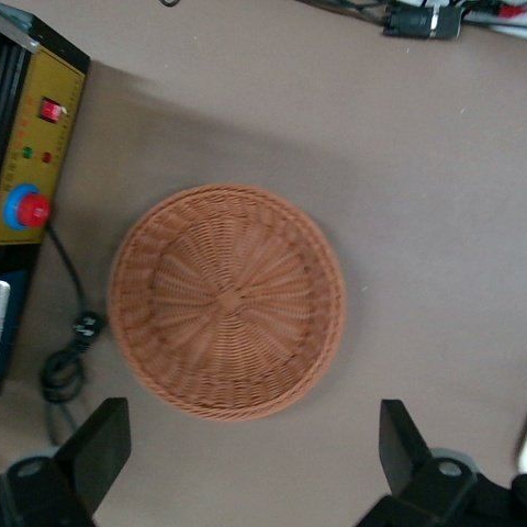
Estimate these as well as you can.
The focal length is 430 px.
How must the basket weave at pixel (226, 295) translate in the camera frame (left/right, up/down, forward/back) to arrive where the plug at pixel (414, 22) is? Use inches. right 9.2 inches; up 13.2 inches; back 1.6 inches
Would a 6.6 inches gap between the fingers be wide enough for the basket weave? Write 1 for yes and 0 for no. 0
